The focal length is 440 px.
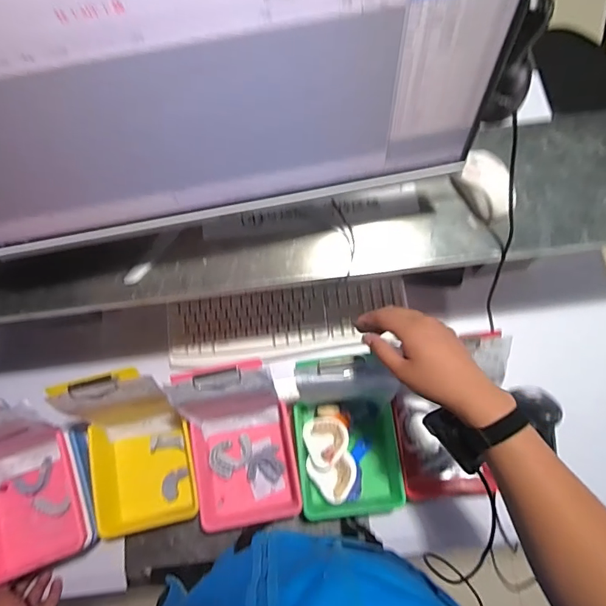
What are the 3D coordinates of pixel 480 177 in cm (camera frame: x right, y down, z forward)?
(23.3, -16.4, 57.2)

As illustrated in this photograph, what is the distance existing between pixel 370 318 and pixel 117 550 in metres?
0.549

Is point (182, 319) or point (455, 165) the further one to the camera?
point (182, 319)

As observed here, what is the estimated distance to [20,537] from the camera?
0.635 m

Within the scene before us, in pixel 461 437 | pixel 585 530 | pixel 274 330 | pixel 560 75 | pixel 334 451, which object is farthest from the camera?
pixel 560 75

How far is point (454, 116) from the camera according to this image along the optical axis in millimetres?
431

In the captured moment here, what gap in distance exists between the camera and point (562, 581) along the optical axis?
1.266 ft

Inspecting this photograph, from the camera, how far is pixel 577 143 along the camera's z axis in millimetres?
607

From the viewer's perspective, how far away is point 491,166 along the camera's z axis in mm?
566

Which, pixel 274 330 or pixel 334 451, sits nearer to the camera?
pixel 334 451

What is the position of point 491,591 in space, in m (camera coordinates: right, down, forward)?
(0.315, 0.481, 0.727)

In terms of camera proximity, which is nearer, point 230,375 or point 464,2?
point 464,2

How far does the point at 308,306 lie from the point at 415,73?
45.1 centimetres

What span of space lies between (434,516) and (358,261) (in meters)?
0.434

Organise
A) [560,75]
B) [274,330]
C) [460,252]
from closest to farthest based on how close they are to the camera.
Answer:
[460,252] → [274,330] → [560,75]

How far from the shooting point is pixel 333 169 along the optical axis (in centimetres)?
48.1

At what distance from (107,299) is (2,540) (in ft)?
1.318

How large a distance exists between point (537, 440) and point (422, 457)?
261 millimetres

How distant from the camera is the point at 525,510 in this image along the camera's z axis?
41.1cm

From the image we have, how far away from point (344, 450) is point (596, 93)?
142.5cm

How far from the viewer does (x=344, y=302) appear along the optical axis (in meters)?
0.768

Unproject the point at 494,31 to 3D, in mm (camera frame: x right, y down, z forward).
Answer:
(157, -222, 356)

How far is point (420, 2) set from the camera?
12.64 inches
